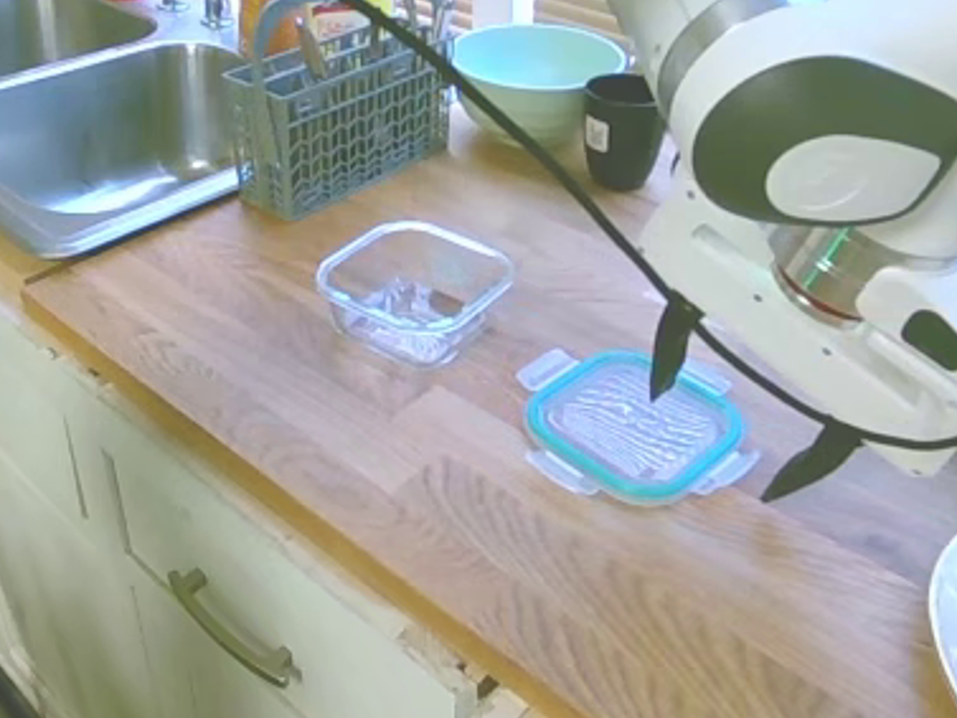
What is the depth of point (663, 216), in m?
0.56
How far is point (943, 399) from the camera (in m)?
0.47
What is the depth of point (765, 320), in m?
0.53
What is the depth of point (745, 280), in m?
0.53
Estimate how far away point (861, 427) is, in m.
0.51
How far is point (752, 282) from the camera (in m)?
0.53
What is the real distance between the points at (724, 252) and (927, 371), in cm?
11.7
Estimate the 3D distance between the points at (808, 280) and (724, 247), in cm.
6.9
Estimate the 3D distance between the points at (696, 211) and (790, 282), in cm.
6.6
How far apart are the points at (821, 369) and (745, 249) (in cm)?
7.3
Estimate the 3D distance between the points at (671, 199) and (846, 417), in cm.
14.6
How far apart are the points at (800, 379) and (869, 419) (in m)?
0.04
